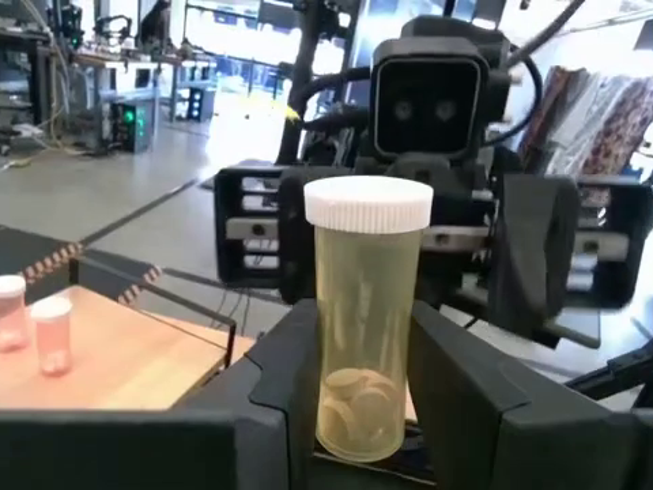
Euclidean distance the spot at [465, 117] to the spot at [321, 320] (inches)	5.6
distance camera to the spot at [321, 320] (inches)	3.8
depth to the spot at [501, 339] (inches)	101.8
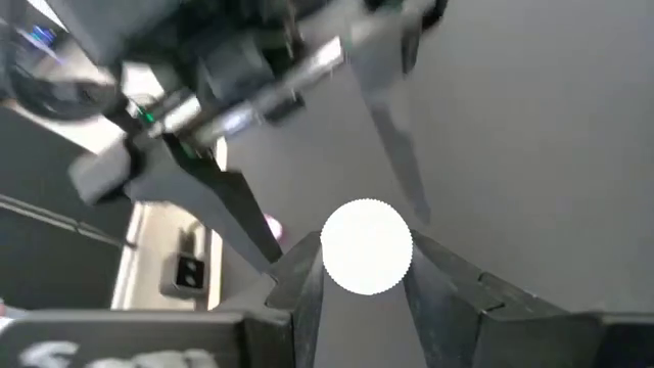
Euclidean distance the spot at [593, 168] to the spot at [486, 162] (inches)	2.9
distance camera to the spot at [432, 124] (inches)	13.3
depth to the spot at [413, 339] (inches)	10.1
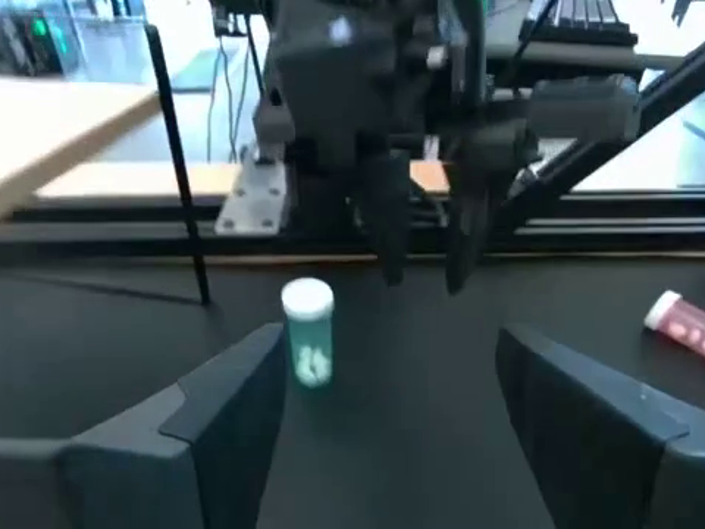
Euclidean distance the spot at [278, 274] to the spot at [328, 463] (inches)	6.5
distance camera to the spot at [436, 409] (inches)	10.6
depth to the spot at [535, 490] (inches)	9.0
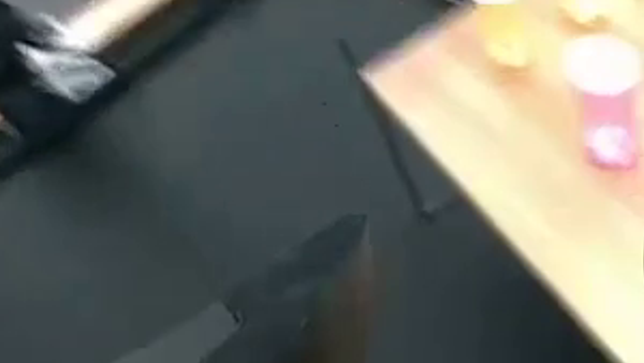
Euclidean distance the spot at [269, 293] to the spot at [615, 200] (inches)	10.2
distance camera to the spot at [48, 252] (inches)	25.9
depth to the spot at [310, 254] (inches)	3.5
